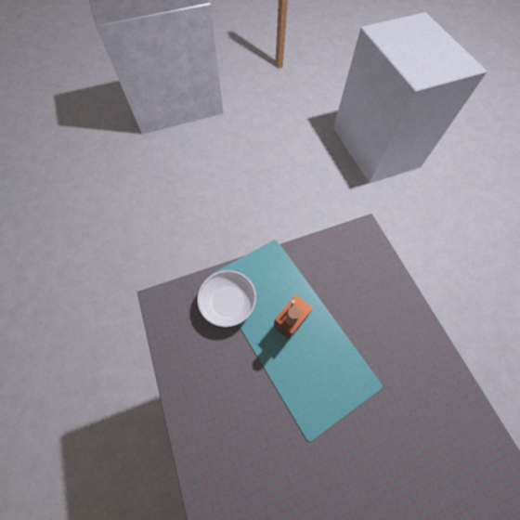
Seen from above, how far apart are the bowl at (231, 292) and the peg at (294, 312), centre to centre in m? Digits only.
0.16
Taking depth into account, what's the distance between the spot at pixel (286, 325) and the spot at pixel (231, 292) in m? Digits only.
0.18
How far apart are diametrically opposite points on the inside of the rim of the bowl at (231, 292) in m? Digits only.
0.14
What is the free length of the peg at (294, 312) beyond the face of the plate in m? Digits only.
0.06
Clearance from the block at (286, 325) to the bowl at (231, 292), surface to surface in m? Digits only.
0.06
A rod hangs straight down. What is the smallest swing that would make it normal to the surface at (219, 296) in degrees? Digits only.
1
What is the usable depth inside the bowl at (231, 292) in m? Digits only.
0.03
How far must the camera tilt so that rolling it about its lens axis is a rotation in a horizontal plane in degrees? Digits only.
25
